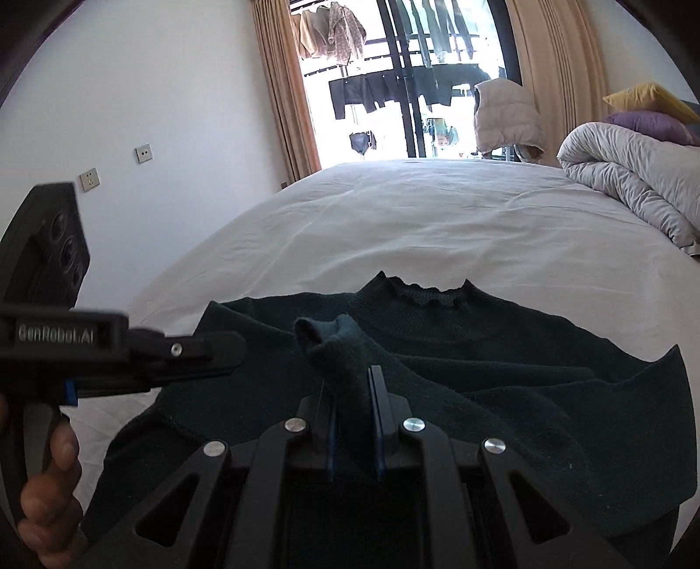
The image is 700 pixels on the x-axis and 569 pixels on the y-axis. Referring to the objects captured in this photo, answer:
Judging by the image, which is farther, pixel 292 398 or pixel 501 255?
pixel 501 255

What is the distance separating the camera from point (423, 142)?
6.784ft

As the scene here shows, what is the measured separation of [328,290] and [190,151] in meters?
1.471

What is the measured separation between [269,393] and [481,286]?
257mm

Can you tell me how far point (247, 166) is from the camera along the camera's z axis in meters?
1.625

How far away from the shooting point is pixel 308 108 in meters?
1.783

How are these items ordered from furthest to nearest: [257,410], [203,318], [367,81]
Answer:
[367,81], [203,318], [257,410]

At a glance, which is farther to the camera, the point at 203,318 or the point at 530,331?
the point at 203,318

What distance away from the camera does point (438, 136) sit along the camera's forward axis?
239.7 centimetres

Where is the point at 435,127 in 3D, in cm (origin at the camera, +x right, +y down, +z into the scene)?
(89.8, -191.3, 233.7)

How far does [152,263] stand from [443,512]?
1460 millimetres

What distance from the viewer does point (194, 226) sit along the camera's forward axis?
1.302 m

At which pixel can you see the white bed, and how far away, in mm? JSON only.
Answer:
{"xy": [394, 219], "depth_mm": 499}

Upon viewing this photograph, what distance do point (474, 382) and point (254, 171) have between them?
2012 millimetres

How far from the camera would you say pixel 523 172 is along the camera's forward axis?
84.7 centimetres

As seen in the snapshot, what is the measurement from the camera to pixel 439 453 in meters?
0.064

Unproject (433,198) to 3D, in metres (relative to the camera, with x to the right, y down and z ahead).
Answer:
(0.198, -0.257, 0.595)

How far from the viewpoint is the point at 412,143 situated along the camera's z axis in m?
2.067

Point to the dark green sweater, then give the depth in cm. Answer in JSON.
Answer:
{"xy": [503, 394], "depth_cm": 14.8}
